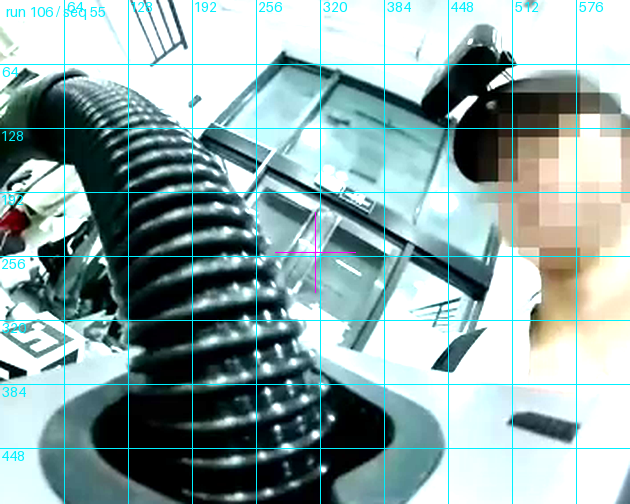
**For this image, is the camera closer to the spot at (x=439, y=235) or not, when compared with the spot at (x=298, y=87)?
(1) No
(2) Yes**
2

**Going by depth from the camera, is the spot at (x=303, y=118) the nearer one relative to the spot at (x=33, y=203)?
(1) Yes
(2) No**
2

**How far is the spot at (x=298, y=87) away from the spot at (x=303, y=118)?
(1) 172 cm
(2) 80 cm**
2

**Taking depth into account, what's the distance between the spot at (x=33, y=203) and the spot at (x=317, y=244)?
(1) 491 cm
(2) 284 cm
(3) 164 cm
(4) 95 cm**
2

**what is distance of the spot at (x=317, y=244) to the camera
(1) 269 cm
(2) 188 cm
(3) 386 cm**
1

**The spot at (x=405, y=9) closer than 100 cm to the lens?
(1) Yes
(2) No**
2

